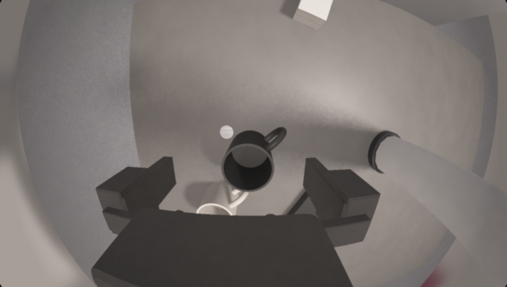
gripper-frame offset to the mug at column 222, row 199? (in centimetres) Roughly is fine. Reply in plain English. Looks like 4 centimetres to the left, 10 centimetres down and 13 centimetres forward.
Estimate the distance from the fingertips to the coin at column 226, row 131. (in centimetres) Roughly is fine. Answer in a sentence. It's 18 centimetres.
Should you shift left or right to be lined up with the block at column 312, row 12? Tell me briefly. Confirmed: right.
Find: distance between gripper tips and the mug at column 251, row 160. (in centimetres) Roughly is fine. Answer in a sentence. The fingertips are 19 centimetres from the mug at column 251, row 160.
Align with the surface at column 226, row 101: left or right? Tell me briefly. Going by the photo, left.
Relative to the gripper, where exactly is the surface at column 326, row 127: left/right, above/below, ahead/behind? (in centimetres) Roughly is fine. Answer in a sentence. Move 15 centimetres to the right, 1 centimetre up and 18 centimetres forward.
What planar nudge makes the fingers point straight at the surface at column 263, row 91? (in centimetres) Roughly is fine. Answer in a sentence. Adjust 3 centimetres to the right and 7 centimetres up.
